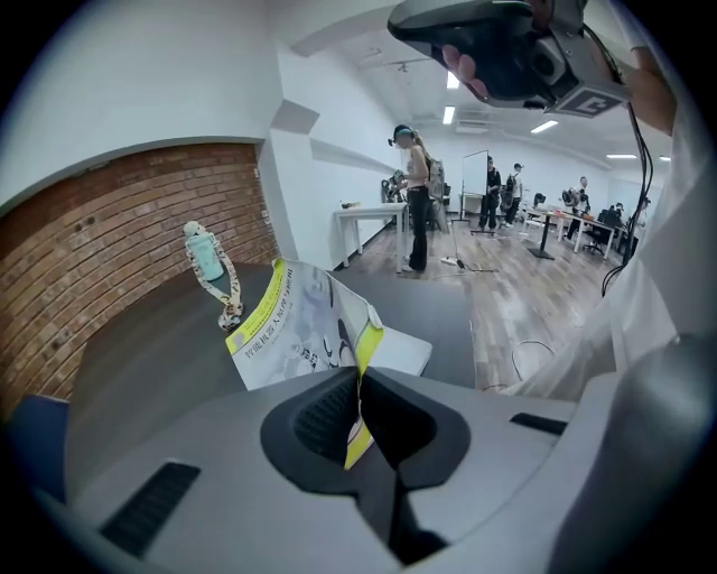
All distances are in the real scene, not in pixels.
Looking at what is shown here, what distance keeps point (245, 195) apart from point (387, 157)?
3702 mm

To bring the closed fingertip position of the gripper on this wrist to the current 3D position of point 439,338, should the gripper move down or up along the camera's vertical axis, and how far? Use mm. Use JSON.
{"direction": "down", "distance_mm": 32}

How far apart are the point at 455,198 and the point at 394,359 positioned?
21.324 ft

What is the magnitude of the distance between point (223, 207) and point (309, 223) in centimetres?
72.7

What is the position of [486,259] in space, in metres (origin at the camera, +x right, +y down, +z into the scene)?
(2.035, -0.362, 2.260)

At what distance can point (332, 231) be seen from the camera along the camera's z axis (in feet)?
7.13

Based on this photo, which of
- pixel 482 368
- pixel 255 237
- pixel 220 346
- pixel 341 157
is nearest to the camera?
pixel 220 346

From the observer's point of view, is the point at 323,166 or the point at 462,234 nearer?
the point at 323,166

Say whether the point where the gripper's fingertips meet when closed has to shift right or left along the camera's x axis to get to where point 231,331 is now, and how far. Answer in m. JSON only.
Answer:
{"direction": "left", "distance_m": 0.269}

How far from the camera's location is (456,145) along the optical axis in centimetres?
402.2

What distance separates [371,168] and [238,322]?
3.69m

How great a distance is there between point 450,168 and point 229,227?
6.25m

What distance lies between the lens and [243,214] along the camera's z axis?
3.551 feet

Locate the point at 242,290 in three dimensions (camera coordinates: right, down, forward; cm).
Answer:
(-34.1, 2.5, 45.7)

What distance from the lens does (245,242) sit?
1139 mm

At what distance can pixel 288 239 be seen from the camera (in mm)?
1351

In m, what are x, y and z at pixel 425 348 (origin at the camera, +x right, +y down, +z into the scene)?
(0.094, 0.089, 0.214)

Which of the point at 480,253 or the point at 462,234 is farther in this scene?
the point at 462,234

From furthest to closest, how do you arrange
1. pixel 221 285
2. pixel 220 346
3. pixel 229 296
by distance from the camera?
1. pixel 221 285
2. pixel 229 296
3. pixel 220 346

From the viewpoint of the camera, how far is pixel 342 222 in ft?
7.58

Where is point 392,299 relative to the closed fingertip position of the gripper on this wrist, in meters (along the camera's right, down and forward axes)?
(0.066, -0.019, 0.230)

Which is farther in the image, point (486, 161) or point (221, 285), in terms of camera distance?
point (486, 161)

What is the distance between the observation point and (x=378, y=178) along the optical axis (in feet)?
11.42

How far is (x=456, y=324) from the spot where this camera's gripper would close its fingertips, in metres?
0.22

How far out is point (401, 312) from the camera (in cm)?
30.5

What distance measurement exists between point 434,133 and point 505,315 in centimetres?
587.8

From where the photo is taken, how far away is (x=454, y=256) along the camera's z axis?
2507mm
